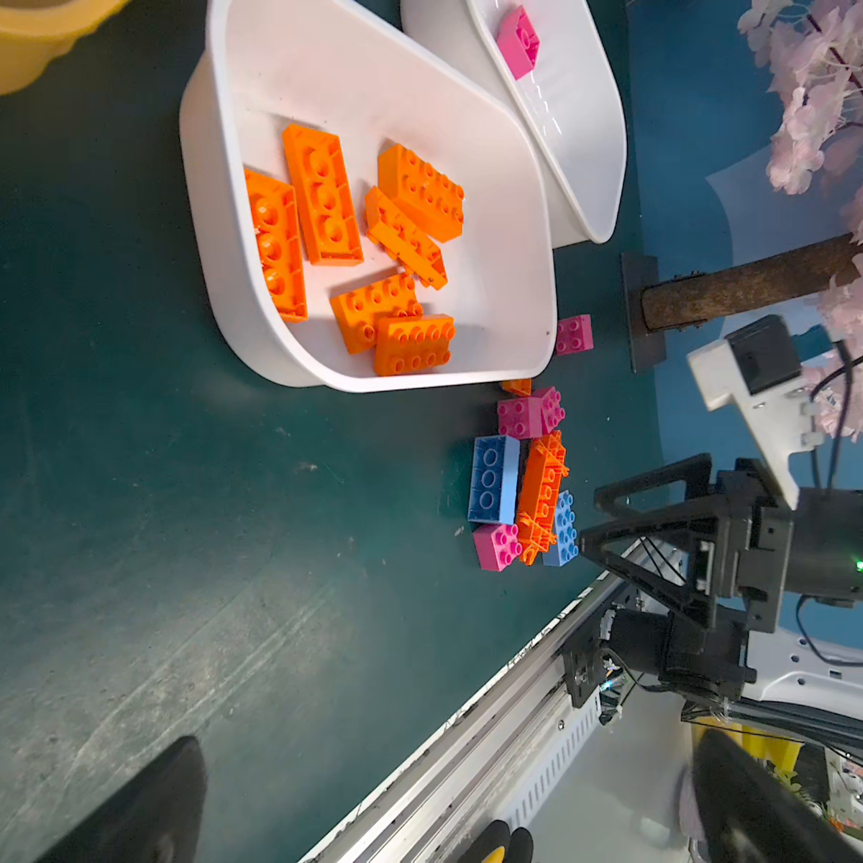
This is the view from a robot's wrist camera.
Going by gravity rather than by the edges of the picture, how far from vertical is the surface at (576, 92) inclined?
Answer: About 16°
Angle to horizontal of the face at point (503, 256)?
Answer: About 80°
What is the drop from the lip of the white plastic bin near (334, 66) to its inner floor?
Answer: About 6 centimeters
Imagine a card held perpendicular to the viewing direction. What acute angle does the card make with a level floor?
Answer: About 47°
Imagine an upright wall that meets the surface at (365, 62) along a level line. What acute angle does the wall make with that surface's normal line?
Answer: About 83°
